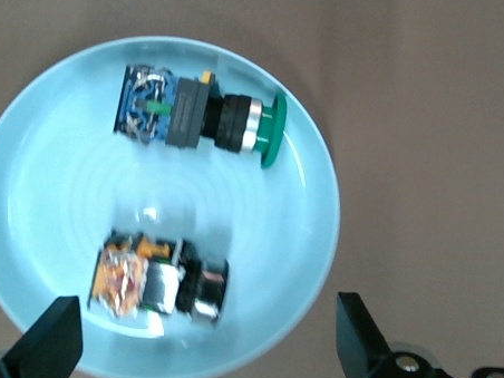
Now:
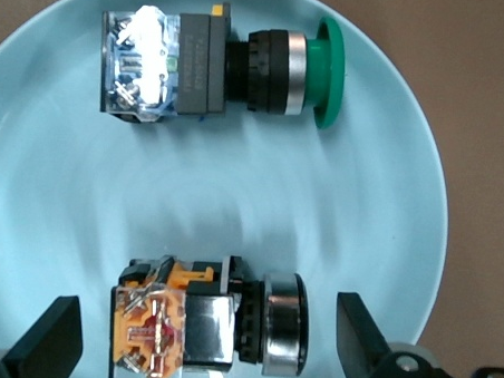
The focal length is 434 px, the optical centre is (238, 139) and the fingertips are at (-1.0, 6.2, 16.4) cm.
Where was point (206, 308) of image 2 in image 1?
[160, 272]
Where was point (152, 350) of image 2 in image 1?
[118, 293]
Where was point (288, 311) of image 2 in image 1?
[214, 284]
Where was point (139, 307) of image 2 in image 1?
[115, 264]
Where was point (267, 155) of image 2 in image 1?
[222, 175]
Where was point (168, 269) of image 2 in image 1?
[138, 241]
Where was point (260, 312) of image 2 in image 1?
[195, 282]
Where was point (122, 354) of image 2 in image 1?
[98, 292]
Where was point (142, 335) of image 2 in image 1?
[113, 283]
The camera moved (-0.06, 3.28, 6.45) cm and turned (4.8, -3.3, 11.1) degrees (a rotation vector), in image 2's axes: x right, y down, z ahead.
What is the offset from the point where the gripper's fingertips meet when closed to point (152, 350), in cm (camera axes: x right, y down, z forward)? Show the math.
Same point in image 1: (118, 293)
Lens distortion: small
Corrected for the turn = (118, 293) rotated by (-4.8, 3.3, -11.1) degrees = (177, 351)
Parallax in x = 177 − 152 = 25 px
Pixels from centre = 177 − 238 = -61 px
Depth = (focal length × move right − pixels from centre × move ahead) ÷ parallax = (434 × (-0.06) − (-61) × 6.45) ÷ 25 = (-26.04 − (-393.45)) ÷ 25 = 367.41 ÷ 25 = 14.7 cm
Right of the camera = (x − centre x) × depth ÷ focal length = (152 − 238) × 14.7 ÷ 434 = -2.9 cm
Down from the camera = (y − centre y) × depth ÷ focal length = (350 − 139) × 14.7 ÷ 434 = 7.1 cm
Offset = (right, down, depth) − fingertips = (-2.9, 7.1, 14.7) − (-1.0, 6.2, 16.4) = (-1.9, 0.9, -1.7) cm
Is that point where the fingertips would close? yes
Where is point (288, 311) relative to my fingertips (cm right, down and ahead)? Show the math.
Same point in image 1: (214, 284)
Lens distortion: small, but there's too little parallax to triangulate reliably
Depth by eye ≈ 15.0 cm
Right of the camera = (x − centre x) × depth ÷ focal length = (288 − 238) × 15.0 ÷ 434 = 1.7 cm
Down from the camera = (y − centre y) × depth ÷ focal length = (311 − 139) × 15.0 ÷ 434 = 5.9 cm
Offset = (right, down, depth) − fingertips = (1.7, 5.9, 15.0) − (-1.0, 6.2, 16.4) = (2.7, -0.3, -1.4) cm
Is that point where the fingertips would close? maybe
